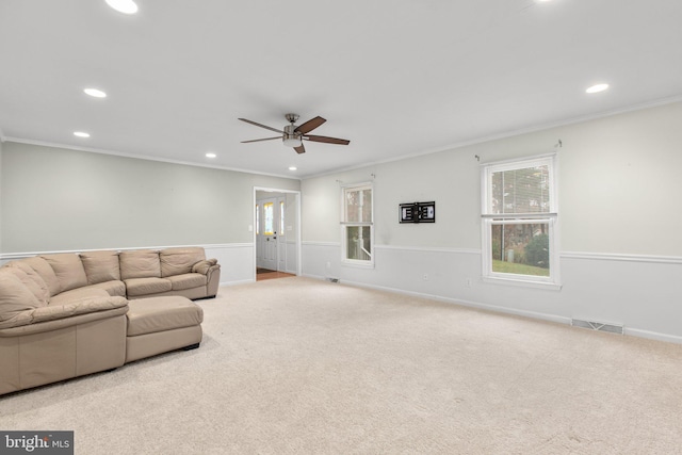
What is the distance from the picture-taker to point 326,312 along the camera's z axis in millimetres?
4484

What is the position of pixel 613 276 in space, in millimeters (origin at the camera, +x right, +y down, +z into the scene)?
(3120, 562, 3582)

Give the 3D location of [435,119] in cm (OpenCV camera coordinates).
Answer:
(116, -133, 386)

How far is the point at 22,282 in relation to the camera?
2.72 meters

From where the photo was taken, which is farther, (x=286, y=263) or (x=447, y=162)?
(x=286, y=263)

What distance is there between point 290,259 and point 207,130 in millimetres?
4553

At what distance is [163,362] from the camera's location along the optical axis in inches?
113

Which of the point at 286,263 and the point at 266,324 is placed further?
the point at 286,263

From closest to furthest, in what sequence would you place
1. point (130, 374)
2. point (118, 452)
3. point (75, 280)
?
1. point (118, 452)
2. point (130, 374)
3. point (75, 280)

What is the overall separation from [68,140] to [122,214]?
136cm

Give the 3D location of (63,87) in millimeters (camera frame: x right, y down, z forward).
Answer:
(-2609, -1312, 2938)

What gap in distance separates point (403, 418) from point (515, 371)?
49.2 inches

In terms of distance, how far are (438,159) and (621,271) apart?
9.16 ft

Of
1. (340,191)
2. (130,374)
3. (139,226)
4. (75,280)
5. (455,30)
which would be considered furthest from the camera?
(340,191)

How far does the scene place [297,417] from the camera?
6.66 ft

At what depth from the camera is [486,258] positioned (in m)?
4.63

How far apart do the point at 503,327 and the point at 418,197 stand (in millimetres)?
2492

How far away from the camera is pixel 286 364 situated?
2797 millimetres

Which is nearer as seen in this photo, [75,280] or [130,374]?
[130,374]

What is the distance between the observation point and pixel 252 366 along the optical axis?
9.12 feet

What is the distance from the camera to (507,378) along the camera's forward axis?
8.29ft

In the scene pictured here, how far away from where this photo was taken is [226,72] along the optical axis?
2.67 metres

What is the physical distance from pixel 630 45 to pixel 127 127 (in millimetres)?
5229
